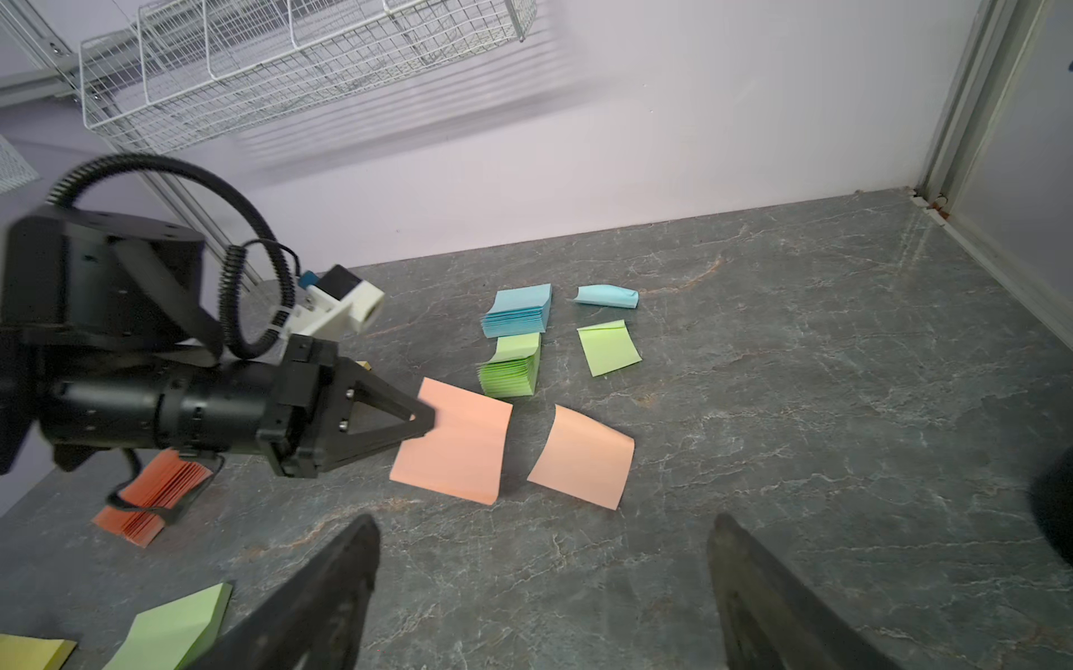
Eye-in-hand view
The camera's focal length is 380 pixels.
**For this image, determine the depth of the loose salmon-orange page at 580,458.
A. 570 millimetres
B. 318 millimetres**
B.

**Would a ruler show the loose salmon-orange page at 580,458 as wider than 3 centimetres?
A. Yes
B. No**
A.

